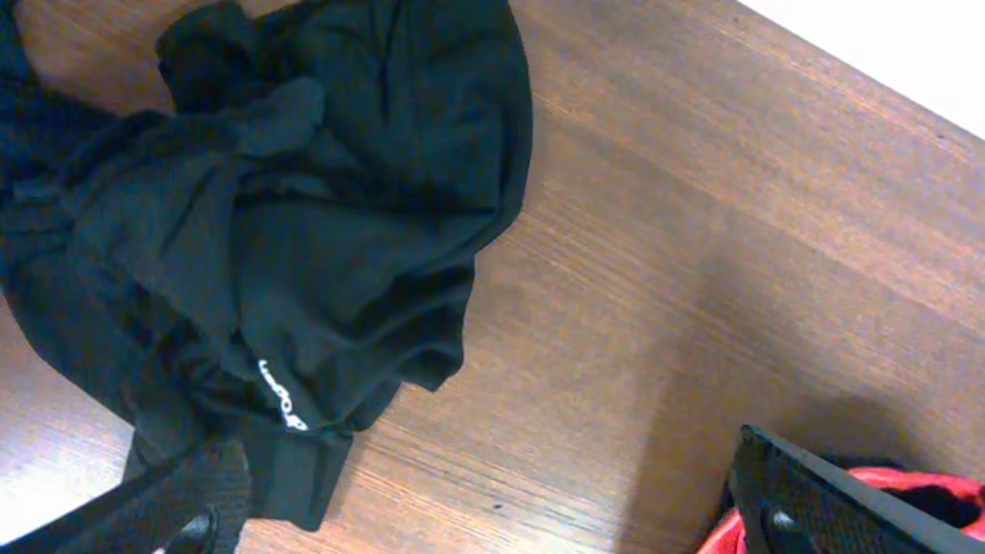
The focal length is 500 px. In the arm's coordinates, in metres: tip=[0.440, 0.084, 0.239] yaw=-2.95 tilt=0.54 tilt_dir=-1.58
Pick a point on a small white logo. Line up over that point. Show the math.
Small white logo: at (293, 420)
Where the gripper would land: (451, 361)
Gap right in the picture ~ -0.088 m
Gap up in the picture ~ -0.033 m
Picture right, in the arm's axes = (cos(yaw), sin(yaw)) = (cos(-2.95), sin(-2.95)) = (-0.982, -0.190)
Picture up, in the arm's axes = (-sin(yaw), cos(yaw)) = (0.190, -0.982)
Move = gap right * picture right + gap up * picture up = -0.088 * (-0.982, -0.190) + (-0.033) * (0.190, -0.982) = (0.080, 0.049) m
New position = tip + move = (0.440, 0.084) + (0.080, 0.049) = (0.520, 0.133) m
Length of the move = sqrt(0.080**2 + 0.049**2) = 0.094 m
Lined up before the move (within 0.02 m)? 0.094 >= 0.02, so no
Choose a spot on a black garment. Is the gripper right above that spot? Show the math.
Black garment: at (243, 237)
Where the gripper would land: (451, 361)
Gap right in the picture ~ -0.102 m
Gap up in the picture ~ 0.063 m
Picture right, in the arm's axes = (cos(yaw), sin(yaw)) = (cos(-2.95), sin(-2.95)) = (-0.982, -0.190)
Picture up, in the arm's axes = (-sin(yaw), cos(yaw)) = (0.190, -0.982)
Move = gap right * picture right + gap up * picture up = -0.102 * (-0.982, -0.190) + 0.063 * (0.190, -0.982) = (0.112, -0.042) m
New position = tip + move = (0.440, 0.084) + (0.112, -0.042) = (0.552, 0.042) m
Length of the move = sqrt(0.112**2 + (-0.042)**2) = 0.120 m
Lined up (within 0.02 m)? 0.120 >= 0.02, so no
